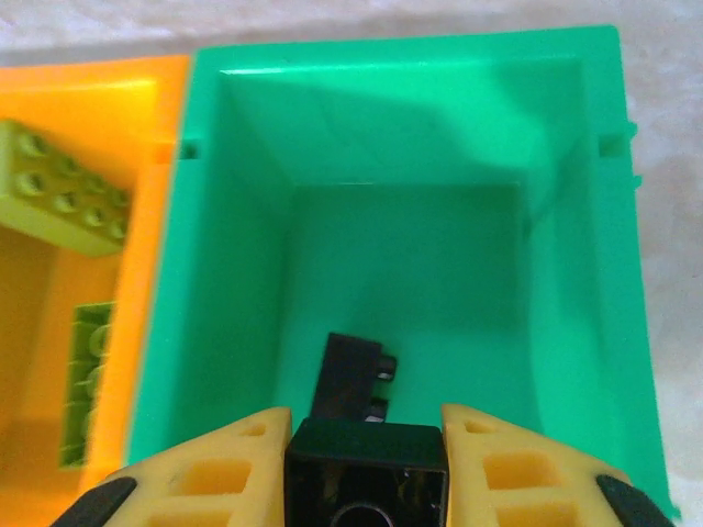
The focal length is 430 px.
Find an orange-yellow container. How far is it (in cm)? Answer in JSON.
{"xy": [111, 114], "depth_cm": 15.0}
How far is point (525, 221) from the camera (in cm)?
17.0
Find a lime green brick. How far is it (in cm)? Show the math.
Location: (55, 200)
Edge pixels: (40, 237), (71, 158)
Size in pixels = sqrt((71 - 40)**2 + (237 - 158)**2) = 85 px
Physical size ~ 3.5 cm
Depth = focal length * physical size / size in pixels = 430 * 3.5 / 85 = 17.7 cm
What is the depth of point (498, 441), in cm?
7.4
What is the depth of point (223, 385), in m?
0.132
